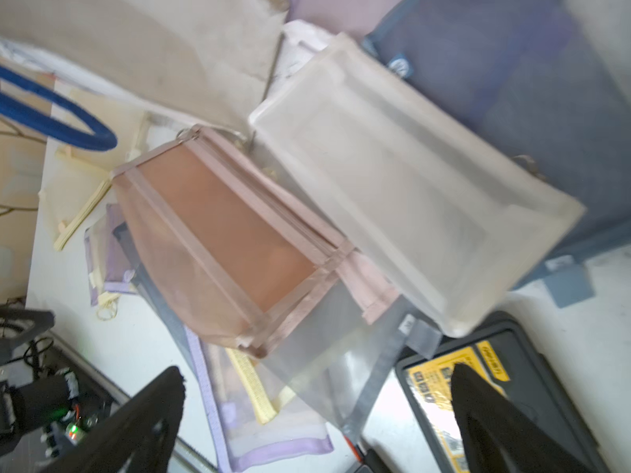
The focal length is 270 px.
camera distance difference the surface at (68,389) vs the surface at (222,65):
17.3 centimetres
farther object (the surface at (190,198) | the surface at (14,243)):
The surface at (14,243)
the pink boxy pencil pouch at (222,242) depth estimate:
22.1 centimetres
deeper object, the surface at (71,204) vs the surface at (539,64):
The surface at (71,204)
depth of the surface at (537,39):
18.0 centimetres
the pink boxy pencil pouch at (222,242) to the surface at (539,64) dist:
26.0 centimetres
